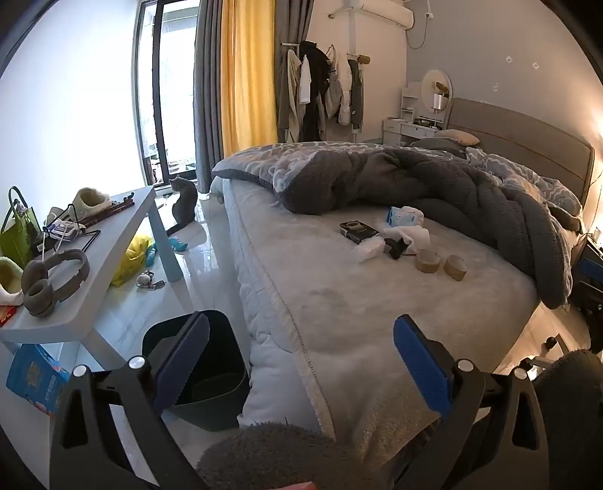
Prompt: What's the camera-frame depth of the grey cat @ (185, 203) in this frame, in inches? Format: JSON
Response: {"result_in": 56.3}

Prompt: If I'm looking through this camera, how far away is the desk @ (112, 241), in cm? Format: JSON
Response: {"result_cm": 43.0}

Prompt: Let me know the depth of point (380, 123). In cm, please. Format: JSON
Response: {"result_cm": 227.4}

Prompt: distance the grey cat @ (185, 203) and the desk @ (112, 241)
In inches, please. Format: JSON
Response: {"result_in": 43.1}

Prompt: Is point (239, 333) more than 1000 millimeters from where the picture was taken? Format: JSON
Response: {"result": false}

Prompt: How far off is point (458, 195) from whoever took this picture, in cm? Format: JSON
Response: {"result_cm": 50.2}

